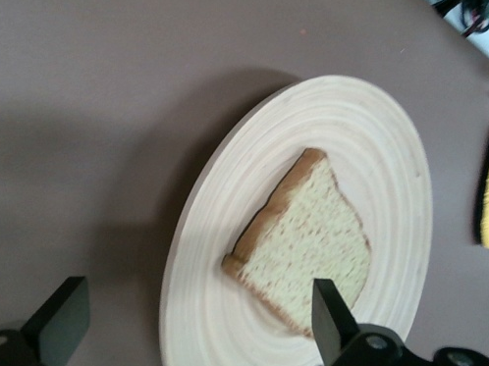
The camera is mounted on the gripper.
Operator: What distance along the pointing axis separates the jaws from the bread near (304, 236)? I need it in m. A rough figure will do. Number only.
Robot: 0.13
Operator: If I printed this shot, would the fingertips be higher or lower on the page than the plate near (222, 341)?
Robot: Higher
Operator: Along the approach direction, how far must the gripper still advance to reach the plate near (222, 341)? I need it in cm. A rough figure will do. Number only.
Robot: 10
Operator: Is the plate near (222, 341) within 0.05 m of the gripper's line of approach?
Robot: No
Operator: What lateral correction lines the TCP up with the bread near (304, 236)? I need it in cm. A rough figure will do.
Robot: 7 right
